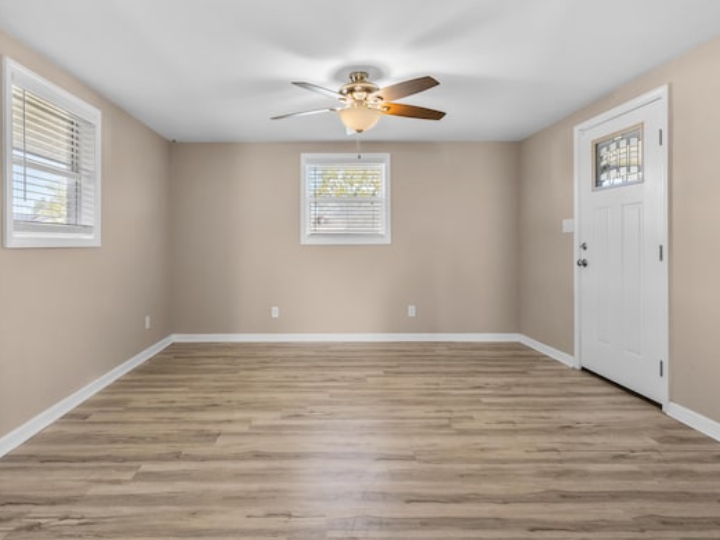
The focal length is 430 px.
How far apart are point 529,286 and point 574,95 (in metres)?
2.12

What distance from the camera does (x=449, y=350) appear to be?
4790 mm

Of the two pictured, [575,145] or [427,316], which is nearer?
[575,145]

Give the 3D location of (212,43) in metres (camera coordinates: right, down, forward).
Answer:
(-0.90, -1.37, 2.53)

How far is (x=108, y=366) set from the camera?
3.48 m

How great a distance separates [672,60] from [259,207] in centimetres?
393

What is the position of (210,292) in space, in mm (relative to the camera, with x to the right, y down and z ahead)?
(-1801, 265, 5025)

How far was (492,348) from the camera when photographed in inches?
192

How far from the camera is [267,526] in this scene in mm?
1702

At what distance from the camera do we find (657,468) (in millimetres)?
2267

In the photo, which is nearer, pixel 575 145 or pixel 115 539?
pixel 115 539

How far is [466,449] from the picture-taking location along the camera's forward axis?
7.95 ft

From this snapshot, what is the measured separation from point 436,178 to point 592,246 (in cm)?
194

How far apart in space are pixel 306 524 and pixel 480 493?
2.66ft

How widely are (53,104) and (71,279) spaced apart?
1189mm

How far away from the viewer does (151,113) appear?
3.85 m

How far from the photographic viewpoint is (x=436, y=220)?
520cm

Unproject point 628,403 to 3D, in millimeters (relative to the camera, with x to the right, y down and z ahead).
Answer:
(1927, 969, 3217)

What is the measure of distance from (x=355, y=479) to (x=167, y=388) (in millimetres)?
2007

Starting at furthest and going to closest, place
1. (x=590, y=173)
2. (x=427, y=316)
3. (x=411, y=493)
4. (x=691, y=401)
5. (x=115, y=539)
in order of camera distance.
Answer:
(x=427, y=316) → (x=590, y=173) → (x=691, y=401) → (x=411, y=493) → (x=115, y=539)

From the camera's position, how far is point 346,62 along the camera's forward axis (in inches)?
113

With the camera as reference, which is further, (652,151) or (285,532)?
(652,151)

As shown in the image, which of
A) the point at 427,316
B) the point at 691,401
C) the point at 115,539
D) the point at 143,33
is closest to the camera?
the point at 115,539
